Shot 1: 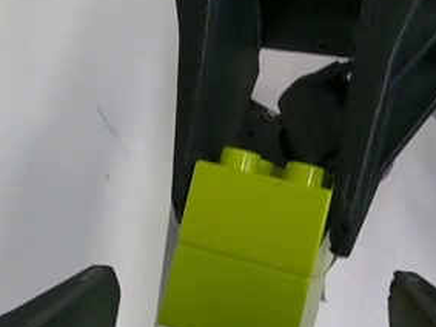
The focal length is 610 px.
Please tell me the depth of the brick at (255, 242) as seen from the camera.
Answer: 13.3 cm.
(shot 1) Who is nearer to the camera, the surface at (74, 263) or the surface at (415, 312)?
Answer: The surface at (415, 312).
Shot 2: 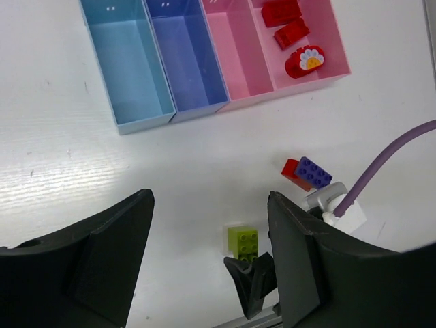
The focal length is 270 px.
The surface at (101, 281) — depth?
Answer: 8.3 cm.
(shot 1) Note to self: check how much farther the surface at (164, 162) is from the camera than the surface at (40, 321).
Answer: 44.1 cm.
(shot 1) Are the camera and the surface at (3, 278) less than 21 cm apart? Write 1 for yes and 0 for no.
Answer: 0
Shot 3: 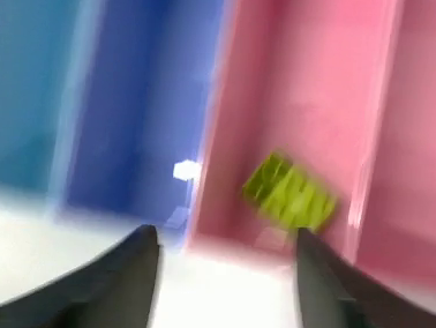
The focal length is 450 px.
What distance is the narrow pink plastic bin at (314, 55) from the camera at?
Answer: 26.8 cm.
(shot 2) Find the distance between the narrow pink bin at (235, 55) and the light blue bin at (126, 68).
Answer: 17.7 cm.
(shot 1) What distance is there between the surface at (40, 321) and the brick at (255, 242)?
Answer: 4.9 cm.
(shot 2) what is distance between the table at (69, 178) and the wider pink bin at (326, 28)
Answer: 46.5 cm.
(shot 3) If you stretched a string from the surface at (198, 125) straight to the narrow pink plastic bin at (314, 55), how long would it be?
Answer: 8.3 cm.
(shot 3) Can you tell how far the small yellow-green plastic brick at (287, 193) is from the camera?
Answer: 24.7 cm.
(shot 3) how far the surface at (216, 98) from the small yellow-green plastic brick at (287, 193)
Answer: 6.9 cm.
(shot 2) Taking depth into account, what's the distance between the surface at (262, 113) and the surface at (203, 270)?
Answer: 27.2 cm.
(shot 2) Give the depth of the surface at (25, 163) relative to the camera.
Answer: 34.0 cm.
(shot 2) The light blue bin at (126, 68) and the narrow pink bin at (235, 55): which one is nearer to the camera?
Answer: The light blue bin.
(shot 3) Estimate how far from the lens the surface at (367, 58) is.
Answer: 25.9 cm.
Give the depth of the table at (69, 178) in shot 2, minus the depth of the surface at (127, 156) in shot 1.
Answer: -16.7 cm.
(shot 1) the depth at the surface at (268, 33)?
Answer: 19.7 cm.
